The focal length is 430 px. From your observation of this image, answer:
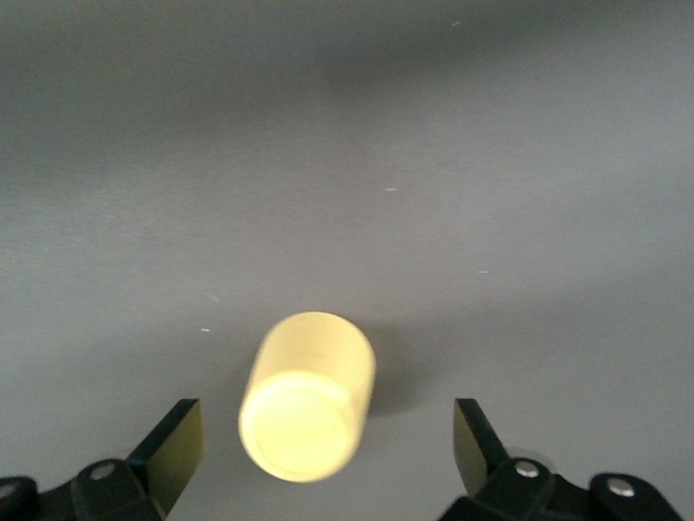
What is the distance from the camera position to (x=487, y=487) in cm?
9.7

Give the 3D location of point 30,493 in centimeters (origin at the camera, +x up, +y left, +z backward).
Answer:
(-5.3, 7.2, -9.7)

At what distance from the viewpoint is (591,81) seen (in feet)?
0.888

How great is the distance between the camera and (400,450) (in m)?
0.293

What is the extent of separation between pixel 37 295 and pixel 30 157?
0.087 m

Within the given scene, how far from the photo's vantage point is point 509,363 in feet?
0.946

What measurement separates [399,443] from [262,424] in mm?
129

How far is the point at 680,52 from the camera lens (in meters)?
0.270

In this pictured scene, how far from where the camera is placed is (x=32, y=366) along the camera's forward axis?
0.917 ft

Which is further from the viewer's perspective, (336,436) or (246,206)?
(246,206)

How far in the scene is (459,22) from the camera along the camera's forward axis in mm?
265

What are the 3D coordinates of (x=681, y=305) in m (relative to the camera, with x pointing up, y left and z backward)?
(-0.031, -0.227, -0.288)

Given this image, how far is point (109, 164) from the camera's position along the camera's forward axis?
10.53 inches

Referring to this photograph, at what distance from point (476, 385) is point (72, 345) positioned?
26.9 cm

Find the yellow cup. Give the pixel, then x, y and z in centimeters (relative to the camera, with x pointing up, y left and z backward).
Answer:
(308,396), at (-6.3, 1.8, -19.8)

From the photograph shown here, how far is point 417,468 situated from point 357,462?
4.2 cm
